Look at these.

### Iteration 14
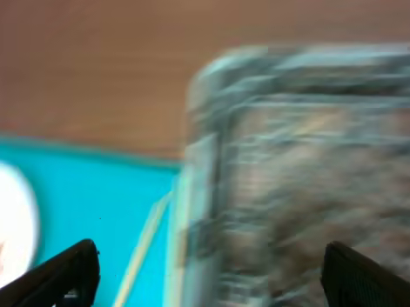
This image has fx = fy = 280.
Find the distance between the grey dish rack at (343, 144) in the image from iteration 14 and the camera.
26.5 cm
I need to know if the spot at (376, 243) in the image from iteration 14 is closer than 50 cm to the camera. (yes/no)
yes

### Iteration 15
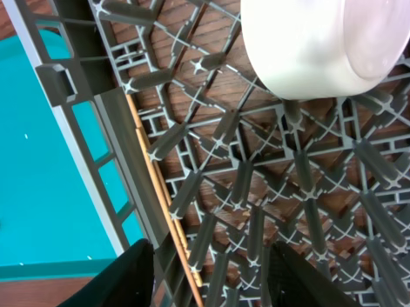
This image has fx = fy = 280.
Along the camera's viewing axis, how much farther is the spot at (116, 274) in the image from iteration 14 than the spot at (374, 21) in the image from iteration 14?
6.2 cm
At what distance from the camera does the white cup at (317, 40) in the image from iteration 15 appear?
13.2 cm
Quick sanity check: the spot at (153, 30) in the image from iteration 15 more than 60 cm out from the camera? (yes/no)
no
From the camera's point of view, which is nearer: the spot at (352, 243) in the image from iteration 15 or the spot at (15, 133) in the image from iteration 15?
the spot at (352, 243) in the image from iteration 15
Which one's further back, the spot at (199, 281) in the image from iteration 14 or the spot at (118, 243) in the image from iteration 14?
the spot at (118, 243) in the image from iteration 14
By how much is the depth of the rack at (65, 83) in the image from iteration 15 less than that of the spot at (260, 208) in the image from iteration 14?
6.8 cm
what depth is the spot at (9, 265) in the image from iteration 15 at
43.4 cm
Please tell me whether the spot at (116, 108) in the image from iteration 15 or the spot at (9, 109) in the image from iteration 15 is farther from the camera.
the spot at (9, 109) in the image from iteration 15
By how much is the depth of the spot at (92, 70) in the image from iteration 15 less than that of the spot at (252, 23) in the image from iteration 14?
6.9 cm
